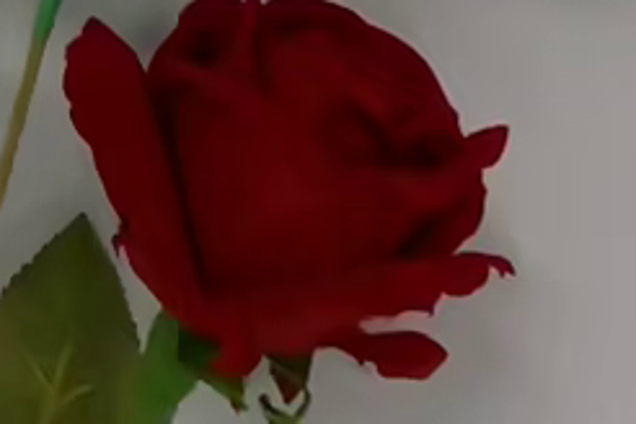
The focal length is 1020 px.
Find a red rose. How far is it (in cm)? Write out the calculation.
Pixel: (257, 179)
Opposite edges: (104, 182), (482, 182)
Size in the image = 482 - 104 = 378 px
Physical size ≈ 6.2 cm
Distance from the camera = focal length * physical size / size in the image = 1020 * 6.2 / 378 = 16.7 cm
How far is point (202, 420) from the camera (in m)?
0.234
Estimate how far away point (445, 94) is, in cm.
23.2
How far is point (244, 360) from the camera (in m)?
0.163
